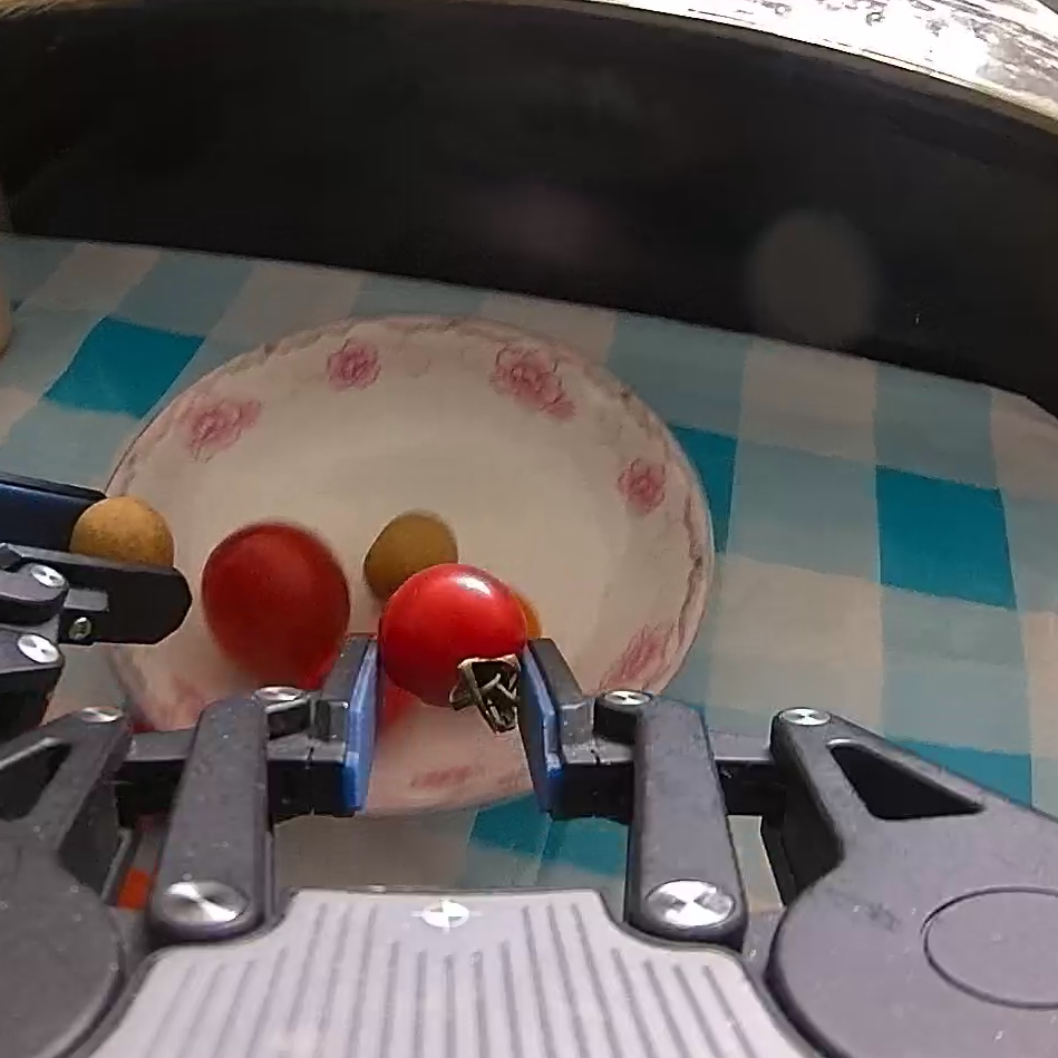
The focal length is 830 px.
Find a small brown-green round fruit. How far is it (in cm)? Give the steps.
Pixel: (417, 543)
Opposite edges: (365, 572), (447, 527)
Size in pixels = √((447 - 365)² + (572 - 527)²) = 94 px
Real size ≈ 2.7 cm
Distance = focal length × real size / size in pixels = 830 × 2.7 / 94 = 23.8 cm
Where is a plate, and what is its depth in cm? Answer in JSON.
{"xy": [560, 482], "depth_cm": 27.7}
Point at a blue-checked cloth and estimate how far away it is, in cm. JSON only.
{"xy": [925, 573], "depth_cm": 25.5}
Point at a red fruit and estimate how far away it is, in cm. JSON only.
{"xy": [448, 613], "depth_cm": 13.9}
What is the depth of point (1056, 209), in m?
0.240
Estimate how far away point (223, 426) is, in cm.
28.4
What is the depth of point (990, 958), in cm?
4.3
